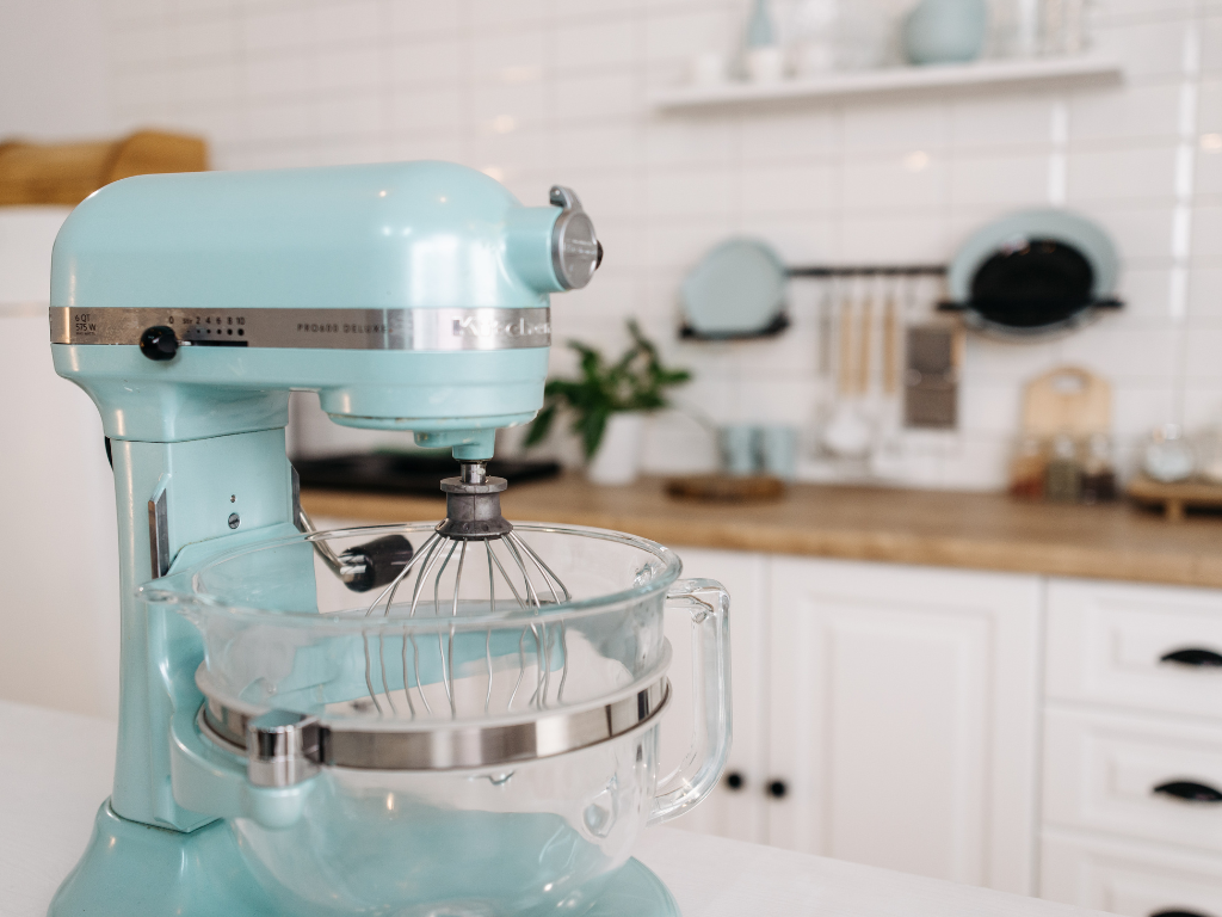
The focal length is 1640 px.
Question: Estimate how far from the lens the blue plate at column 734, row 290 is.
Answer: 2.26 m

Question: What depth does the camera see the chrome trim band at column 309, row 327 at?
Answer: 1.13 m

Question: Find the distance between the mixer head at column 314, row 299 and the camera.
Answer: 1.13 m

